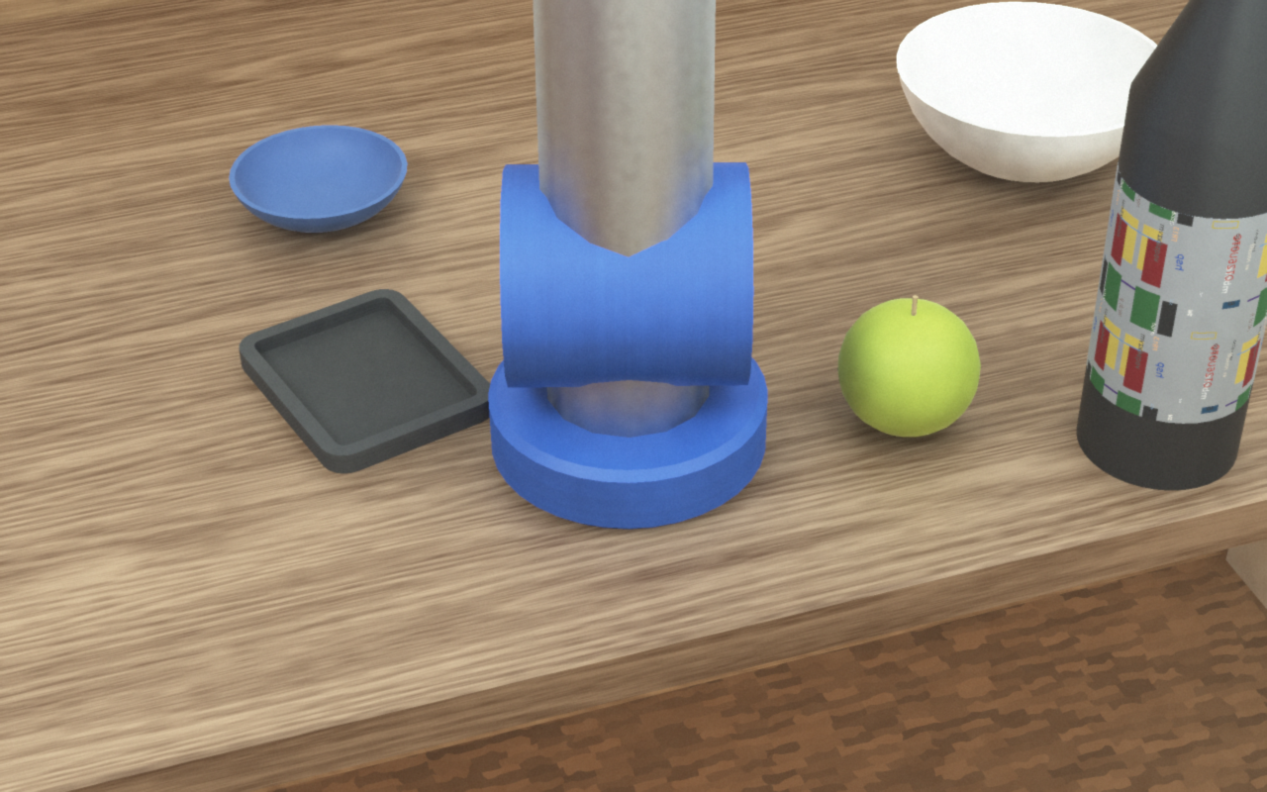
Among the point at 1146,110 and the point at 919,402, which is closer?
the point at 1146,110

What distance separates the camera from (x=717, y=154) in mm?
1218

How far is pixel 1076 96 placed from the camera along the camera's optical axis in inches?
48.87

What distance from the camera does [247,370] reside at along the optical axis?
3.448ft

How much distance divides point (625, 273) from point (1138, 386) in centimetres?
24.2

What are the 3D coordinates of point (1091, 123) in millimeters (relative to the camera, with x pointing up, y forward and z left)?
(159, 1228, -267)

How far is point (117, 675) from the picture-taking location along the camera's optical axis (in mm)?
889

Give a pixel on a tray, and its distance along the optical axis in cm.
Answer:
(365, 380), 104.5 cm

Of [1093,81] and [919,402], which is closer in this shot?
[919,402]

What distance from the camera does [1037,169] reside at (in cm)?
115.2

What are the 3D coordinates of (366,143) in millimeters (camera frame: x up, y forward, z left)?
(144, 1195, 151)

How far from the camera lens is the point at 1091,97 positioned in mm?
1236

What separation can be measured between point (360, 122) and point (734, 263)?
0.420 meters

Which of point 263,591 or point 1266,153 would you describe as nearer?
point 1266,153

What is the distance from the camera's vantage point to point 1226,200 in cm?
88.2

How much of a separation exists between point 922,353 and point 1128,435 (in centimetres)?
10.2

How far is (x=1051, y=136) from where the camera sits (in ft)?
3.693

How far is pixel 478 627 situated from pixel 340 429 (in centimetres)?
15.3
